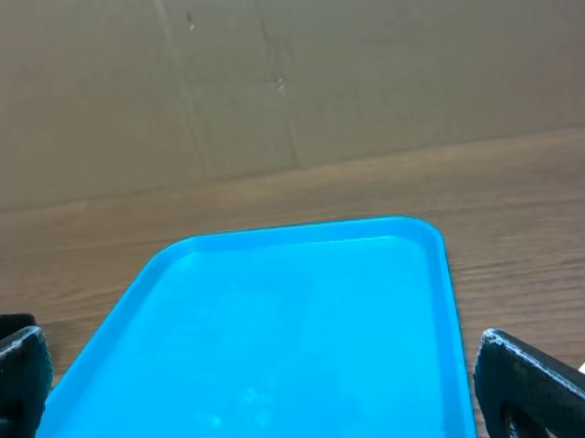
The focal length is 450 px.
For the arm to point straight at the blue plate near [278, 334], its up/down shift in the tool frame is 181 millimeters down.
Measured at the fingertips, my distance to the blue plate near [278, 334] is 272 millimeters.
